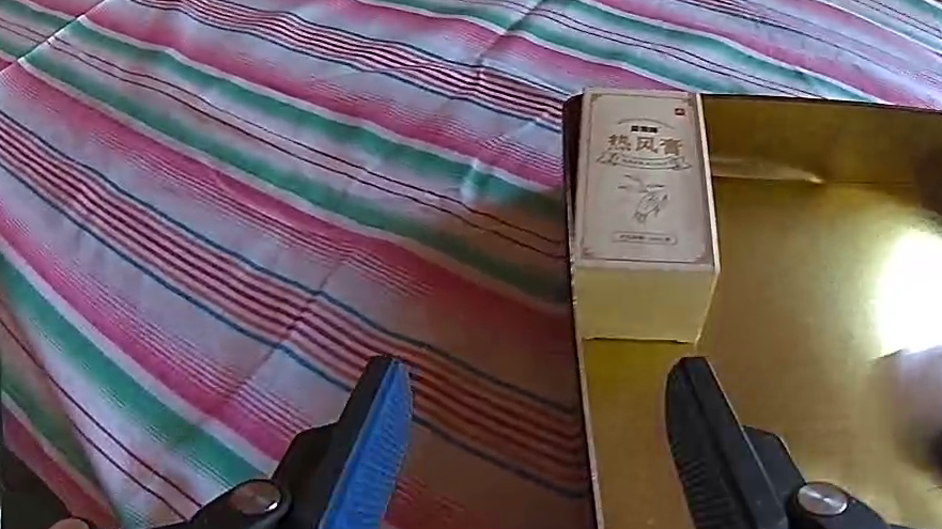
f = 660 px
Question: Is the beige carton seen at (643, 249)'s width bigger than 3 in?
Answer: No

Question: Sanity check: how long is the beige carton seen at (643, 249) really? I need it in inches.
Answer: About 4.1 in

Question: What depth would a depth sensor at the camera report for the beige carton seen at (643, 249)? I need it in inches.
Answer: About 8.9 in

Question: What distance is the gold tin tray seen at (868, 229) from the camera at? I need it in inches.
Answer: About 12.2 in

